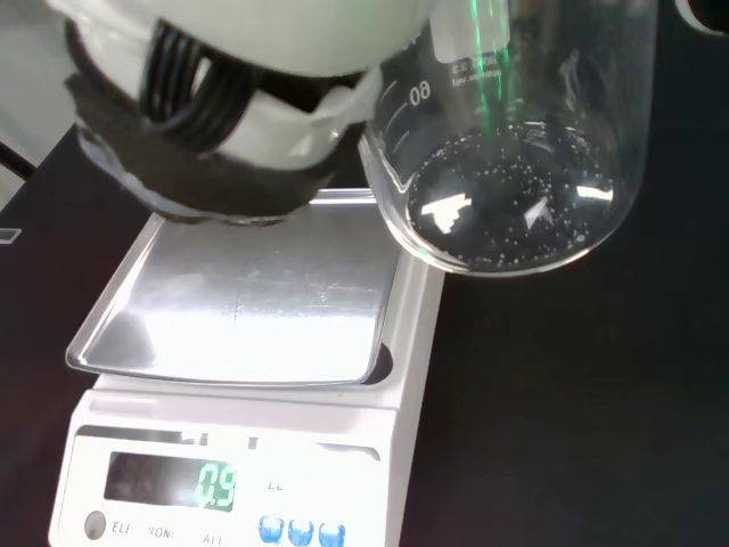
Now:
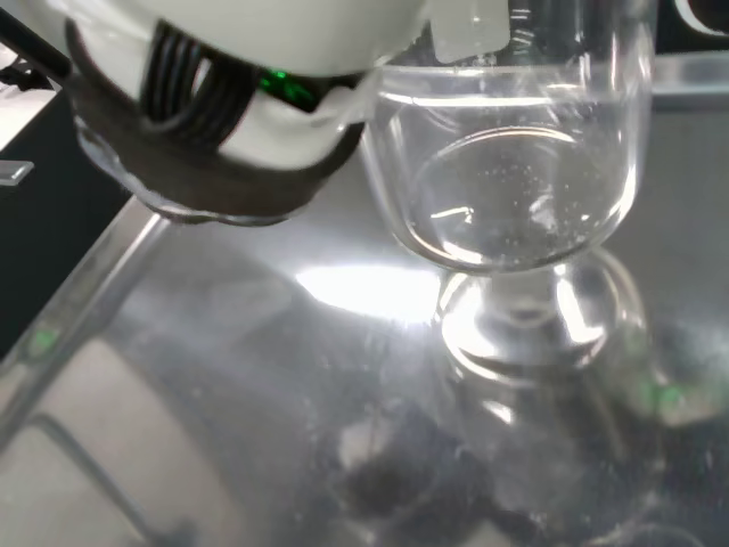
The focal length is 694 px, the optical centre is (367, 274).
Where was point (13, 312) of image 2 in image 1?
[37, 309]
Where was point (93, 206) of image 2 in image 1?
[73, 251]
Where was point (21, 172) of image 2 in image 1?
[17, 233]
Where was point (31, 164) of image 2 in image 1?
[19, 230]
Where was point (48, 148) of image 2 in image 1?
[32, 218]
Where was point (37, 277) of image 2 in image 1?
[46, 290]
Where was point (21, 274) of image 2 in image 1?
[35, 289]
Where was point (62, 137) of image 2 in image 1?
[40, 211]
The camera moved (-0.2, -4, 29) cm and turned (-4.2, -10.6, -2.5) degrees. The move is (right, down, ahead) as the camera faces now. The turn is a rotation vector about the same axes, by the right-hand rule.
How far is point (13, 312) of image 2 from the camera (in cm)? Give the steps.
In image 1: (37, 309)
Lens distortion: small
With the camera's turn undone = (37, 309) rotated by (4.2, 10.6, 2.5) degrees = (183, 247)
Disparity in x = 183 - 13 = 170 px
Pixels from centre = 183 - 367 = -184 px
Depth = (focal length * move right - pixels from centre * move ahead) / disparity = (694 * (-0.2) - (-184) * 29) / 170 = (-138.8 - (-5336)) / 170 = 5197.2 / 170 = 30.6 cm
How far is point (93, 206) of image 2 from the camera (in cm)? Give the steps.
In image 1: (73, 251)
Lens distortion: small
With the camera's turn undone = (73, 251) rotated by (4.2, 10.6, 2.5) degrees = (216, 193)
Disparity in x = 216 - 93 = 123 px
Pixels from centre = 216 - 367 = -151 px
Depth = (focal length * move right - pixels from centre * move ahead) / disparity = (694 * (-0.2) - (-151) * 29) / 123 = (-138.8 - (-4379)) / 123 = 4240.2 / 123 = 34.5 cm
